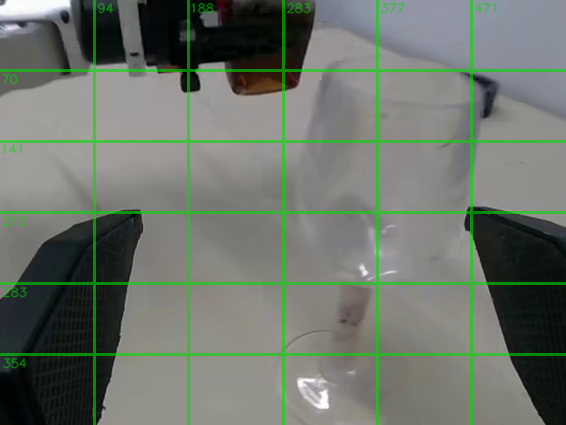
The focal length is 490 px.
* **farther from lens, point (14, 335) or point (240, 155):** Point (240, 155).
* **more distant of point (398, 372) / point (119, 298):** Point (398, 372).
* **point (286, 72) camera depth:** 13.2 inches.
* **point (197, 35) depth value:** 11.3 inches.
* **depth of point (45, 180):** 16.7 inches.
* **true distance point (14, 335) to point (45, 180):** 16.1 inches.
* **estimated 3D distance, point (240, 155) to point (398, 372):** 10.3 inches.
